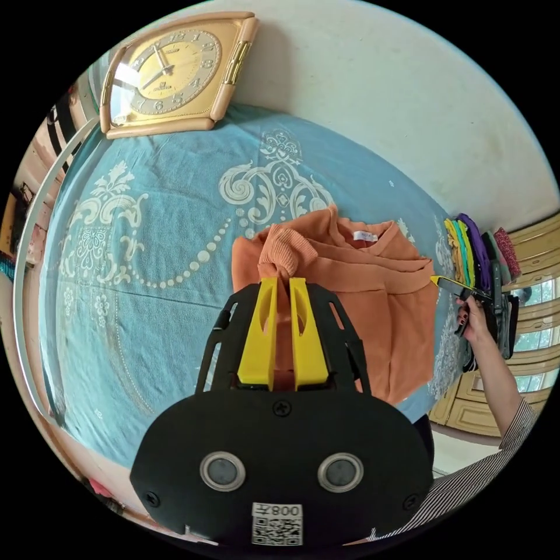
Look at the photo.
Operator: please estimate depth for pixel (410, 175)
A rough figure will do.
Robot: 453 mm
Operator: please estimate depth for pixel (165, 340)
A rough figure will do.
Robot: 199 mm
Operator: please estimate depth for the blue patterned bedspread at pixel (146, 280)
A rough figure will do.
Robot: 200 mm
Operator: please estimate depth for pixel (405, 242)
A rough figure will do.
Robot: 348 mm
